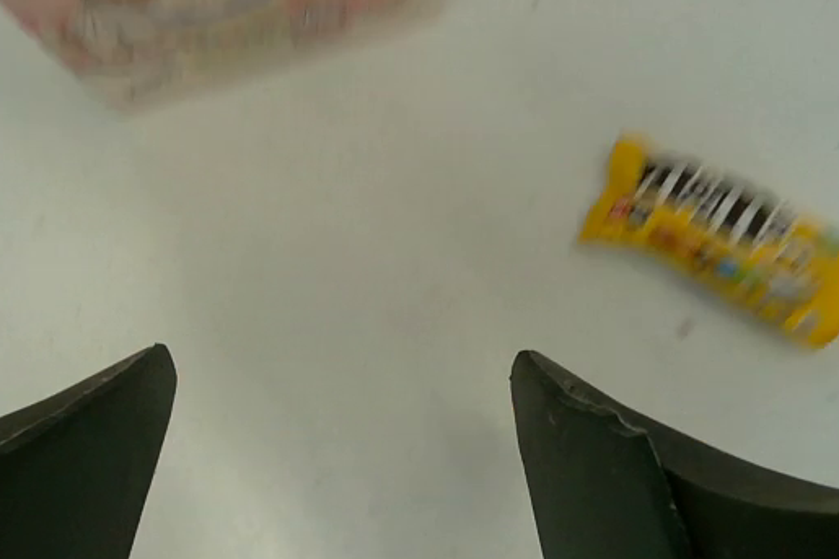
Ignoring sideways offset, the yellow snack at x=797, y=271 is ahead of the fingertips along the gripper's axis by 12 centimetres.
The arm's lateral step to align the jaws with the yellow snack at x=797, y=271 is 21 centimetres to the right.
